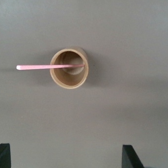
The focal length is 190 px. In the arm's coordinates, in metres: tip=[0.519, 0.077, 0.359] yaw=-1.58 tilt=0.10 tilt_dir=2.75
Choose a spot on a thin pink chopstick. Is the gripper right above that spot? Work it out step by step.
Thin pink chopstick: at (41, 67)
Spot straight below the gripper: (78, 84)
Offset right in the image: about -0.070 m
Offset up in the image: about 0.041 m
Image right, in the arm's axes = (cos(yaw), sin(yaw)) = (cos(-1.58), sin(-1.58)) = (-0.009, -1.000)
Image up, in the arm's axes = (-sin(yaw), cos(yaw)) = (1.000, -0.009)
Move = offset right * image right + offset up * image up = -0.070 * (-0.009, -1.000) + 0.041 * (1.000, -0.009) = (0.042, 0.070) m
Goal = tip + move = (0.519, 0.077) + (0.042, 0.070) = (0.561, 0.147) m
Length of the move = sqrt(0.042^2 + 0.070^2) = 0.082 m
Lined up (within 0.02 m)? 0.082 >= 0.02, so no
